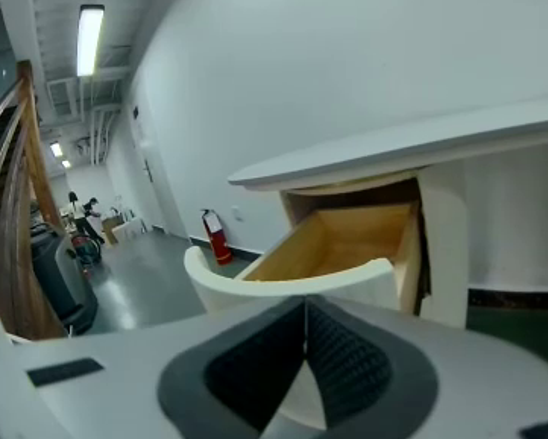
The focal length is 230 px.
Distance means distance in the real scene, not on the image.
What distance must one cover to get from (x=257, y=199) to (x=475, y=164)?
1.134m

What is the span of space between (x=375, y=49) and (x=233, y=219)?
142.3cm

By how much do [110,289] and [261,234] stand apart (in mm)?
2085

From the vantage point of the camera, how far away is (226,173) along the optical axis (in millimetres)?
1533

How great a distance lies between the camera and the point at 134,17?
1666mm

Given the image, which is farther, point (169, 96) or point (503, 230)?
point (169, 96)

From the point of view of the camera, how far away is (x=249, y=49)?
0.957 m

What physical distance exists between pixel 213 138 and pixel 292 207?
125.0cm

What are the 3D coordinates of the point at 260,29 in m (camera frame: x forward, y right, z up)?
(0.861, -0.094, 0.885)

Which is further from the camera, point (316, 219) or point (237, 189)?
point (237, 189)

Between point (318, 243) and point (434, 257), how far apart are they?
0.218 m

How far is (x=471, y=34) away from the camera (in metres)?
0.365

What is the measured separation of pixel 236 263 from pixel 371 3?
1818 mm

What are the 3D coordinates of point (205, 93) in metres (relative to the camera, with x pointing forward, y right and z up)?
(1.357, -0.475, 0.811)

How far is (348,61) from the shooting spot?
0.667m

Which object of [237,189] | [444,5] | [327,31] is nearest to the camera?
[444,5]

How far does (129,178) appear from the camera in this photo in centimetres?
409.3

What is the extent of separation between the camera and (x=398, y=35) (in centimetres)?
51.0

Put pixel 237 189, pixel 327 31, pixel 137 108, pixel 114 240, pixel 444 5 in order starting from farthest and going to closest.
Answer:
pixel 114 240 > pixel 137 108 > pixel 237 189 > pixel 327 31 > pixel 444 5

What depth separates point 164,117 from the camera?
197.7 cm

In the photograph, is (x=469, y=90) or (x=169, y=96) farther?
(x=169, y=96)

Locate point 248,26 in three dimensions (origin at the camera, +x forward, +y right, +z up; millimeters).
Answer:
(901, -163, 945)

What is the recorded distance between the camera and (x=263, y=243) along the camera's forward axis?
1560mm
